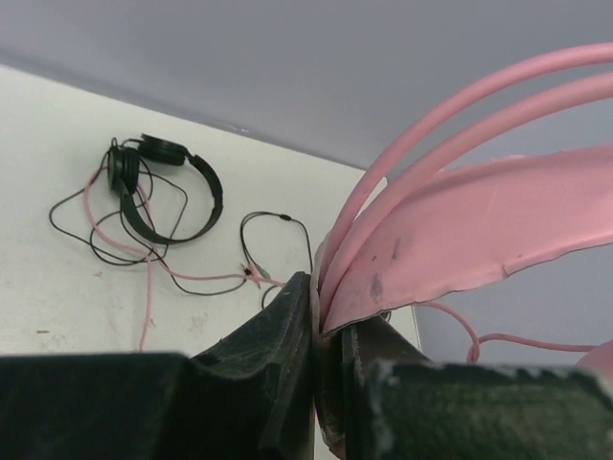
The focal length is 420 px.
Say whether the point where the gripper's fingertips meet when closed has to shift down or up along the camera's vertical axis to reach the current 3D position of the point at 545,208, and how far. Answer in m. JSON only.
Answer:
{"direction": "up", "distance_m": 0.024}

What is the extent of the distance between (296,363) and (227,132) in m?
0.751

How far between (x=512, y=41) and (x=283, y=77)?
36.3 cm

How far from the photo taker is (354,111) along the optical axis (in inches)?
30.14

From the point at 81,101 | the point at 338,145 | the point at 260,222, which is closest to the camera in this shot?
the point at 81,101

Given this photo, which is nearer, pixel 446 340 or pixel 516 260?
pixel 516 260

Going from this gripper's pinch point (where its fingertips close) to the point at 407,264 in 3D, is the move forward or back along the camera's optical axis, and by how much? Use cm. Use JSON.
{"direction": "back", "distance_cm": 5.5}

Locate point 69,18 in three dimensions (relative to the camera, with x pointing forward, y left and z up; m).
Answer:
(0.543, 0.294, 0.263)

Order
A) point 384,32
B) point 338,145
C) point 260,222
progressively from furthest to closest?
point 338,145
point 260,222
point 384,32

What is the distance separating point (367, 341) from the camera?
85 mm

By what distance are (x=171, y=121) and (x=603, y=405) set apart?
0.762m

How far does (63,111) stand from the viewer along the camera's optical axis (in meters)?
0.620

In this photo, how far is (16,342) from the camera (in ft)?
1.646

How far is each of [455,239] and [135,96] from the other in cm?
70.1

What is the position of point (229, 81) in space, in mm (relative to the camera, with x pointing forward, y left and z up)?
(670, 120, 234)

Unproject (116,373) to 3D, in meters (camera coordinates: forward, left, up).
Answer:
(0.035, 0.015, -0.012)

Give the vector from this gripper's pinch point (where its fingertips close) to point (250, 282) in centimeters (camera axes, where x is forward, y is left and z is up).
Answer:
(56.3, 10.1, -7.0)

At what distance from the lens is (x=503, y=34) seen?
600mm

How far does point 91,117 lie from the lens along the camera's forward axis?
64.1 cm

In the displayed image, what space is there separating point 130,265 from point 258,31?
0.370m

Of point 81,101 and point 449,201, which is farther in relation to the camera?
point 81,101

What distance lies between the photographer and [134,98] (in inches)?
27.14

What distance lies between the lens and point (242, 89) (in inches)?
27.24

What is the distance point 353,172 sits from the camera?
979 mm

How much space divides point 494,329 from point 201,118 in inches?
28.23

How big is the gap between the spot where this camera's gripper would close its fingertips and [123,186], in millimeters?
517

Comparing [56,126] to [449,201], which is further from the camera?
[56,126]
